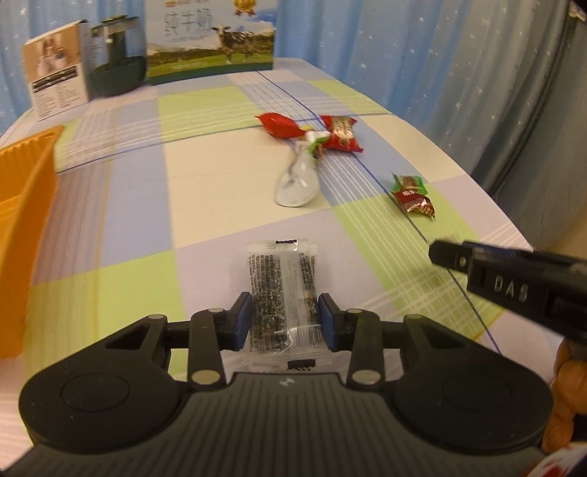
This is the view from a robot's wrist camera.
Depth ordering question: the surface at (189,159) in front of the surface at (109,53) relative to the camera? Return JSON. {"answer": true}
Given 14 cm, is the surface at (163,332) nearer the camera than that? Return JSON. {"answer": true}
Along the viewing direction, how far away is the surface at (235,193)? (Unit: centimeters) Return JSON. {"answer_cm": 25.8}
